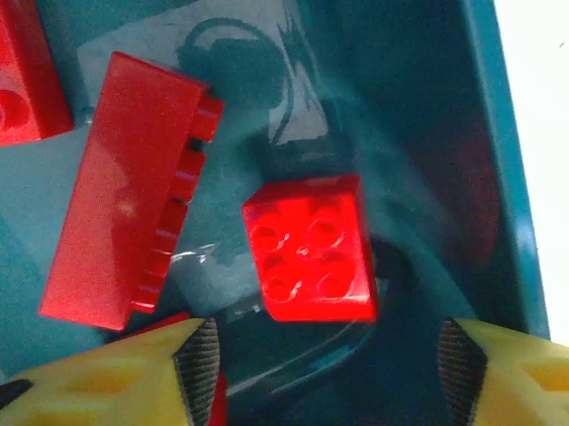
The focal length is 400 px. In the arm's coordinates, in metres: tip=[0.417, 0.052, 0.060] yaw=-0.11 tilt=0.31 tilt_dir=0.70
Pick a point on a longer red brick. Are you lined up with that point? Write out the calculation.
Longer red brick: pixel (124, 193)
Spot straight below the gripper: (312, 296)
Error right in the image ≈ -0.044 m
Error up in the image ≈ 0.034 m
Image right, in the arm's axes = (cos(yaw), sin(yaw)) = (cos(-0.11), sin(-0.11)) = (0.994, -0.110)
Image up, in the arm's axes = (-sin(yaw), cos(yaw)) = (0.110, 0.994)
Move = error right · image right + error up · image up = -0.044 · (0.994, -0.110) + 0.034 · (0.110, 0.994) = (-0.040, 0.039) m
Target = tip + move = (0.417, 0.052) + (-0.040, 0.039) = (0.377, 0.091) m
Distance to move = √((-0.040)² + 0.039²) = 0.056 m
Lined up (within 0.02 m)? 0.056 ≥ 0.02, so no
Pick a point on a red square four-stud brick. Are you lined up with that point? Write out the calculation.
Red square four-stud brick: pixel (312, 261)
Spot straight below the gripper: (312, 296)
Error right in the image ≈ 0.000 m
Error up in the image ≈ 0.010 m
Image right, in the arm's axes = (cos(yaw), sin(yaw)) = (cos(-0.11), sin(-0.11)) = (0.994, -0.110)
Image up, in the arm's axes = (-sin(yaw), cos(yaw)) = (0.110, 0.994)
Move = error right · image right + error up · image up = 0.000 · (0.994, -0.110) + 0.010 · (0.110, 0.994) = (0.001, 0.010) m
Target = tip + move = (0.417, 0.052) + (0.001, 0.010) = (0.418, 0.062) m
Distance to move = √(0.001² + 0.010²) = 0.010 m
Lined up (within 0.02 m)? 0.010 < 0.02, so yes
